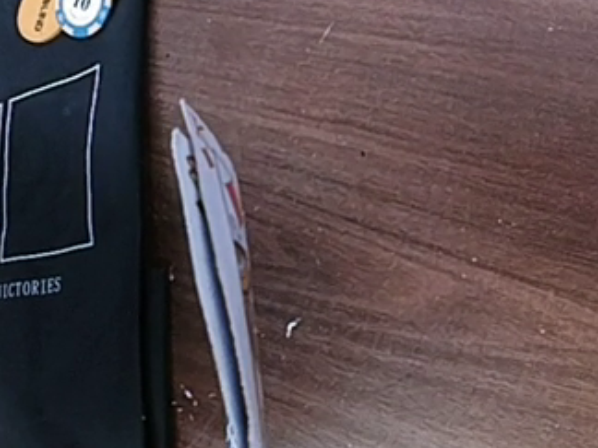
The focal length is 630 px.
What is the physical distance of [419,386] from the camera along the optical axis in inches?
8.81

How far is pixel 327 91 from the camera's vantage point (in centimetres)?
25.6

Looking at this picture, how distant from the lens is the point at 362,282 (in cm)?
23.8

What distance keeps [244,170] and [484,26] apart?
4.58 inches

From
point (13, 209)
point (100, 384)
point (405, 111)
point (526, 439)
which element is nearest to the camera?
point (526, 439)

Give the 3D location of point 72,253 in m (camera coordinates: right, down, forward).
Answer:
(-0.107, 0.015, 0.286)

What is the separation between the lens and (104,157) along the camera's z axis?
0.29 meters

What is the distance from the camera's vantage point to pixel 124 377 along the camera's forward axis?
257 millimetres

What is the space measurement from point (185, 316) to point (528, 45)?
7.08 inches

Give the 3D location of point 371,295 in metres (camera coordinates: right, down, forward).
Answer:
(0.028, 0.027, 0.236)

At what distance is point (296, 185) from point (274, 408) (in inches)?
3.57

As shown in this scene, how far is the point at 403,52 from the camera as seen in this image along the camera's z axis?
245mm

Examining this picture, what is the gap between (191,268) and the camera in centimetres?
26.9

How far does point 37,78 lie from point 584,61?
27.8 cm

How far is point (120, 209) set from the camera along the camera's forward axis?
276 mm

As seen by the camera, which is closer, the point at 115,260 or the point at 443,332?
the point at 443,332

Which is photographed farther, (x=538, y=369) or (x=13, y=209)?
(x=13, y=209)

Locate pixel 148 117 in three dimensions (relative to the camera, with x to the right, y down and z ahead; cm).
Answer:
(-7.2, -5.1, 29.0)

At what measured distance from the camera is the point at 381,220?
0.24 metres

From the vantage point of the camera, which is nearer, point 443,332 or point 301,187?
point 443,332

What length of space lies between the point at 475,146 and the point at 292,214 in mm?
77

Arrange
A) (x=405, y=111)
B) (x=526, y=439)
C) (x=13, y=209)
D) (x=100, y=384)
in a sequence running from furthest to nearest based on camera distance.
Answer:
(x=13, y=209) > (x=100, y=384) > (x=405, y=111) > (x=526, y=439)

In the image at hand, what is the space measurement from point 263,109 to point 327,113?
3.0 cm
